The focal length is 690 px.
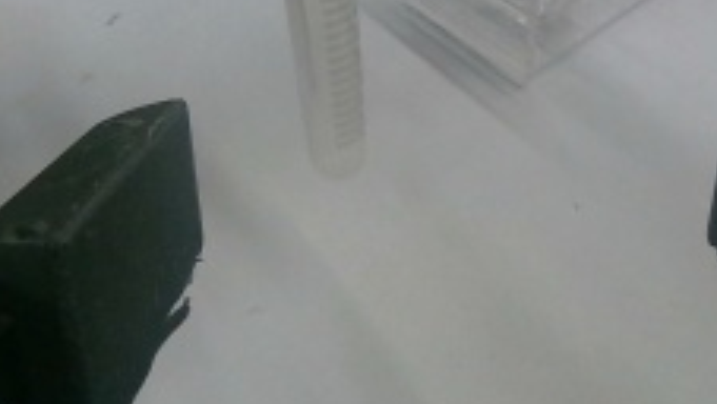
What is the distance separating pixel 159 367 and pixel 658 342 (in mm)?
151

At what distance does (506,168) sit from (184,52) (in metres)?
0.157

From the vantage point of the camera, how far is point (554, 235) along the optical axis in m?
0.228

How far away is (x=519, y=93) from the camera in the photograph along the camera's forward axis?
0.884 ft

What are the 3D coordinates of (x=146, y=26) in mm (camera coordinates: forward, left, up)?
(327, 100, 84)

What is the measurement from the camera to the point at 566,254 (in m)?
0.223

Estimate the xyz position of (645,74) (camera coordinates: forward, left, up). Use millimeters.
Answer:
(266, -116, 52)

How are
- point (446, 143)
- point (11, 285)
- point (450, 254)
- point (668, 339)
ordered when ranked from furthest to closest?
point (446, 143)
point (450, 254)
point (668, 339)
point (11, 285)

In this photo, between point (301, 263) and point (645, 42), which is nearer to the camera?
point (301, 263)

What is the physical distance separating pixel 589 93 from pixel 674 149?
0.133ft

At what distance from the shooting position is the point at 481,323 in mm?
213

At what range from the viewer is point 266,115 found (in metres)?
0.281

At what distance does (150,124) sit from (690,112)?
0.224m

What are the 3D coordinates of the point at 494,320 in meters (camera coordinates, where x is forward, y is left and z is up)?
(0.213, -0.042, -0.036)

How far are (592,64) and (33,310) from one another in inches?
9.80

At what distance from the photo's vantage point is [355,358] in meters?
0.213

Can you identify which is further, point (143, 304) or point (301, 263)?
point (301, 263)

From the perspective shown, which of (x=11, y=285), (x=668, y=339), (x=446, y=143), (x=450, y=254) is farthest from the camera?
(x=446, y=143)

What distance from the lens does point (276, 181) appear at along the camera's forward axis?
25.9 cm

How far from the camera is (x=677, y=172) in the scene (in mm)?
236

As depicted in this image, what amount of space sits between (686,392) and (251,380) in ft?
0.415

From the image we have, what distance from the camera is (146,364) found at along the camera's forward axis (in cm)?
8.4
